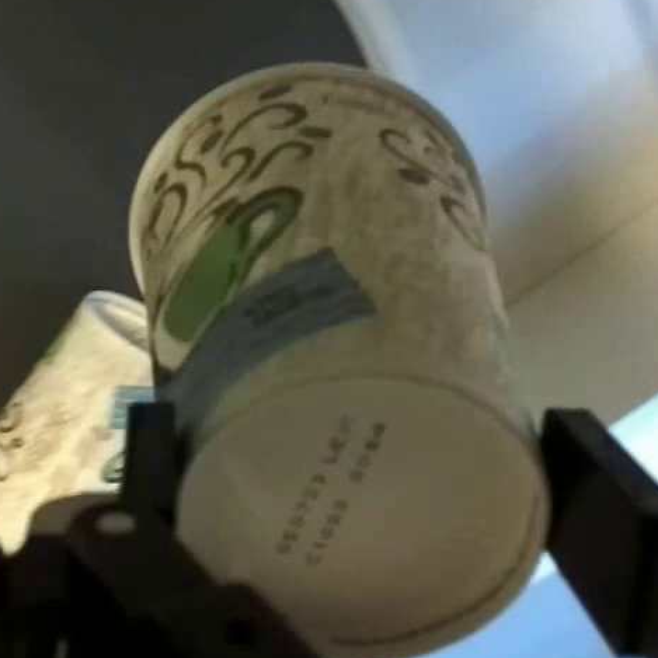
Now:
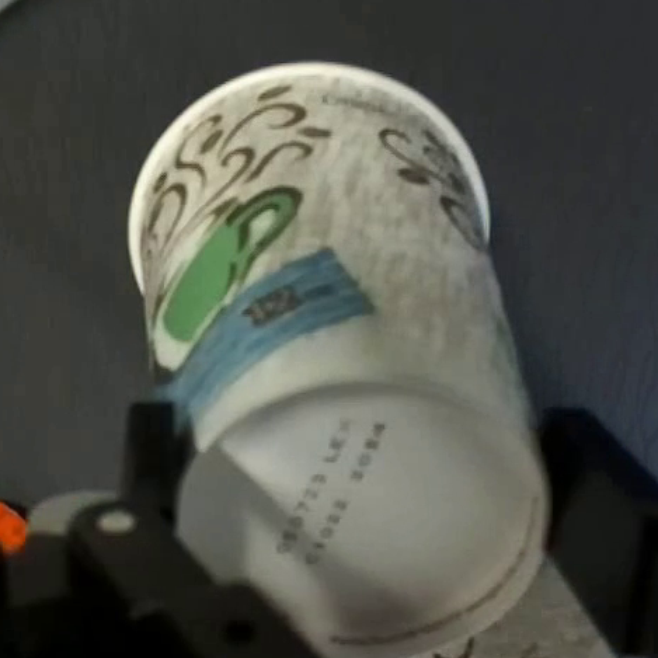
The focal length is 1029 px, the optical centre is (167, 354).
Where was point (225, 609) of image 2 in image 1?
on the gripper
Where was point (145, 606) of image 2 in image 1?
on the gripper
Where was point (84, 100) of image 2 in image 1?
out of view
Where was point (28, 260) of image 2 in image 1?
out of view
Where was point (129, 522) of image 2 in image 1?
on the gripper
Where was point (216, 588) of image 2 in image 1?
on the gripper
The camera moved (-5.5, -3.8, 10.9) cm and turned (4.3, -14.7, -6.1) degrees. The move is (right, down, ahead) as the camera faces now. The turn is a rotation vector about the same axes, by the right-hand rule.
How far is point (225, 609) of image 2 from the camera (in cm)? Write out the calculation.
Match in image 1: it moves with the camera, so can't triangulate
Estimated depth ≈ 9.8 cm
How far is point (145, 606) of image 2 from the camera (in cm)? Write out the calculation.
Match in image 1: it moves with the camera, so can't triangulate
Estimated depth ≈ 10.1 cm
